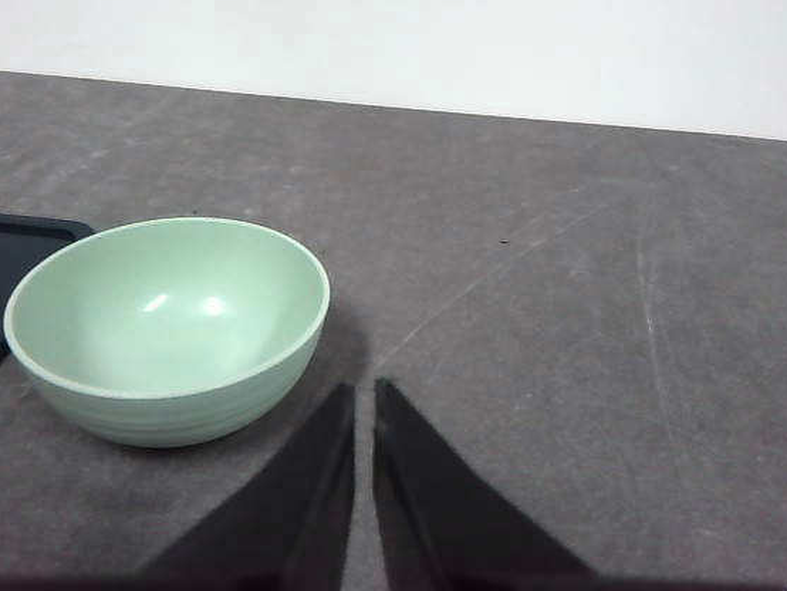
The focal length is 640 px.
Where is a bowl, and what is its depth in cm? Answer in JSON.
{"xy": [162, 331], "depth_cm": 34.9}
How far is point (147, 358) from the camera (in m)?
0.333
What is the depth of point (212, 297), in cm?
35.4
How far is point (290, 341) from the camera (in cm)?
31.2
